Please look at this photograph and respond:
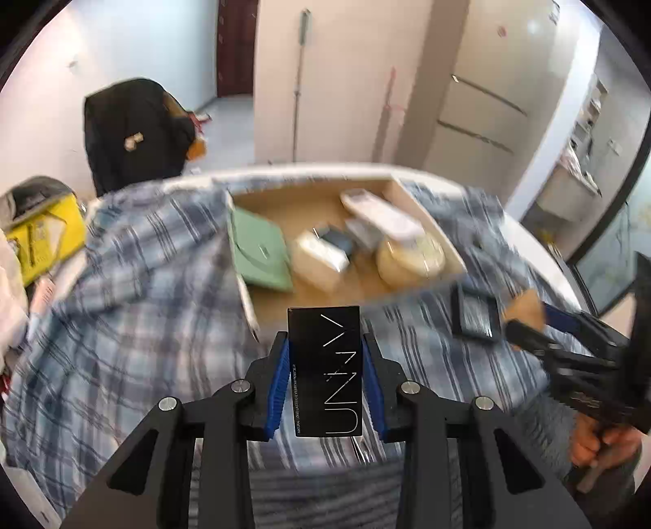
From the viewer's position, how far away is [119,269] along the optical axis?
0.22 m

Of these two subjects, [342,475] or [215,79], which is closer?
[342,475]

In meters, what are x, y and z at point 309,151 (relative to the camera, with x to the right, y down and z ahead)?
(-0.103, -0.798, 1.489)

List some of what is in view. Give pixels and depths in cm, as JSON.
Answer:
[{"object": "black carton", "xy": [324, 370], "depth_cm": 11.2}, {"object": "cream round tin", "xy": [411, 259], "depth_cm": 24.1}, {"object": "white block", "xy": [320, 256], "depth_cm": 23.1}, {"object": "white remote", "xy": [381, 214], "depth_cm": 27.4}, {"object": "plaid cloth", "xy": [134, 326], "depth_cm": 20.4}, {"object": "green snap pouch", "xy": [261, 254], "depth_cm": 24.2}]

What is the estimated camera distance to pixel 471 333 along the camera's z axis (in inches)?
9.11

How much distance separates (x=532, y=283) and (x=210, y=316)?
1.451 feet

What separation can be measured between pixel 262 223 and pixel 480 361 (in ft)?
0.96

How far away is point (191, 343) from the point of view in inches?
7.64

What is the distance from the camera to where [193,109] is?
8.146 ft

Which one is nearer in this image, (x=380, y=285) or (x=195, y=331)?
(x=195, y=331)

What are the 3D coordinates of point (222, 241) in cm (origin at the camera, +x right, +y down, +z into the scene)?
(-12.2, -3.9, 27.8)

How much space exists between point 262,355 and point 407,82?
1.61 m

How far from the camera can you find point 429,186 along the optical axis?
43.9 cm

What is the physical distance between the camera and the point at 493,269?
29.5 centimetres

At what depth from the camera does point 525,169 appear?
105.2 centimetres

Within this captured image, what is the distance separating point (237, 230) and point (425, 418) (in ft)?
0.74

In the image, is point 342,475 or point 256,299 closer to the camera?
point 342,475

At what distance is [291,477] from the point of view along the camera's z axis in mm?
141
